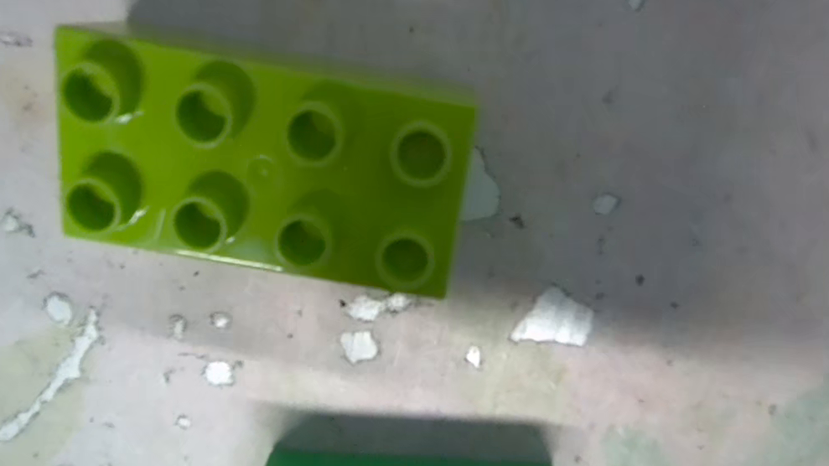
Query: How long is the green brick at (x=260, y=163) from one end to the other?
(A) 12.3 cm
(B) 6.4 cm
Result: B
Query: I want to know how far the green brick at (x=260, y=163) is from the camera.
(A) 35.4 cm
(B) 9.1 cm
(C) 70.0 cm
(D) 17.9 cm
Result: B
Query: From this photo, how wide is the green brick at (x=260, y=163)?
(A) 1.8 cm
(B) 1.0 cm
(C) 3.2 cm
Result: C
